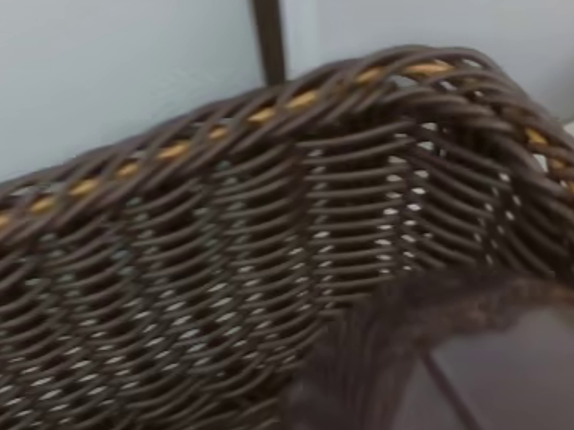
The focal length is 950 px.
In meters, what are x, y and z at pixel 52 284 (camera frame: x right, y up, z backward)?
(-0.076, -0.022, -0.308)

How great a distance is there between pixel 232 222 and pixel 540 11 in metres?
0.157

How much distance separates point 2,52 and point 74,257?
6.7 centimetres

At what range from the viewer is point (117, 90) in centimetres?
32.5

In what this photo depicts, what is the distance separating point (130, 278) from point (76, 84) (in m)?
0.066

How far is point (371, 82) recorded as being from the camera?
0.306 metres

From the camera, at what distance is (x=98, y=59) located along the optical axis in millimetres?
312

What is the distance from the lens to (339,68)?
309mm

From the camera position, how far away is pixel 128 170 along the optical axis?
299mm

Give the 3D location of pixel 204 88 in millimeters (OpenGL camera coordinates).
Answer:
(-30, 45, -343)

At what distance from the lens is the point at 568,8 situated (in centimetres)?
39.0

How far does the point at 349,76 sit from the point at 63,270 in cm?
11.1

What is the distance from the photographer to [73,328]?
12.51 inches

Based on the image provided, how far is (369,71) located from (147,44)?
74 millimetres

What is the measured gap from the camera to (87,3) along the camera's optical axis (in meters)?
0.295

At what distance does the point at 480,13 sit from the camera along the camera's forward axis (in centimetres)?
37.4

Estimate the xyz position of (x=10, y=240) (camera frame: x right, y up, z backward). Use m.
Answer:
(-0.085, -0.008, -0.292)
